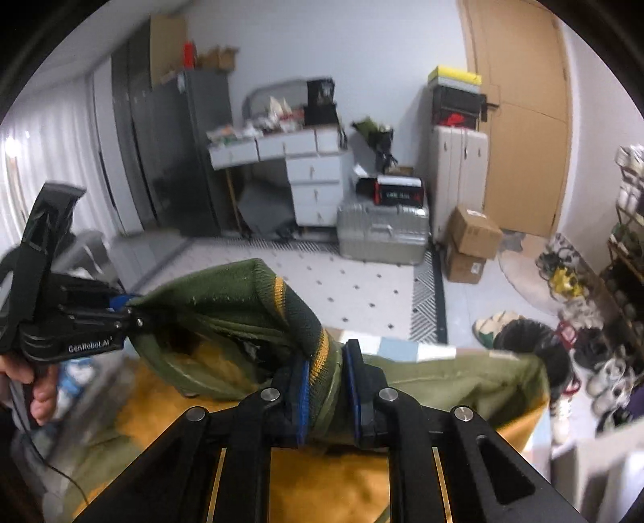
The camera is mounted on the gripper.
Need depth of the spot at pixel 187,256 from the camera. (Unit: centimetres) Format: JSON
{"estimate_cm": 158.2}
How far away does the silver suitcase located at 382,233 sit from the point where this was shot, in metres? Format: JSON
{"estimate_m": 1.140}
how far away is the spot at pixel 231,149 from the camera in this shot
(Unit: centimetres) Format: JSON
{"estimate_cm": 130.6}
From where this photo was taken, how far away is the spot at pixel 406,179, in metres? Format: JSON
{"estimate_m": 1.031}
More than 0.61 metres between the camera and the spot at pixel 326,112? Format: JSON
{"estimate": true}
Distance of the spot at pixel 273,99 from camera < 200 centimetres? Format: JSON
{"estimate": true}
